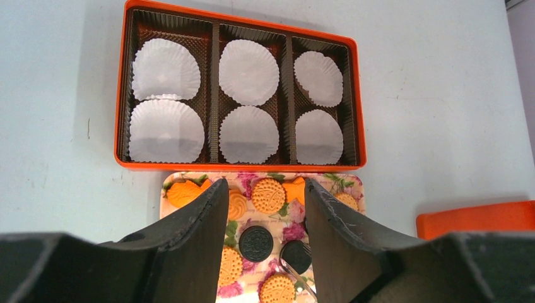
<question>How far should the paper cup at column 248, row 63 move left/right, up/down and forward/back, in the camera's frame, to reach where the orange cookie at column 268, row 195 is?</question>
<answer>Right 0.029 metres / down 0.187 metres / back 0.015 metres</answer>
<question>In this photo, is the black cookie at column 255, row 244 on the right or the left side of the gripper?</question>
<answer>Left</answer>
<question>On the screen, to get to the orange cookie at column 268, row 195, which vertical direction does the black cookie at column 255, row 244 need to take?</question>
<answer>Up</answer>
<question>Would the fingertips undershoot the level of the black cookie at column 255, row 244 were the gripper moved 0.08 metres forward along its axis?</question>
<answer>Nope</answer>
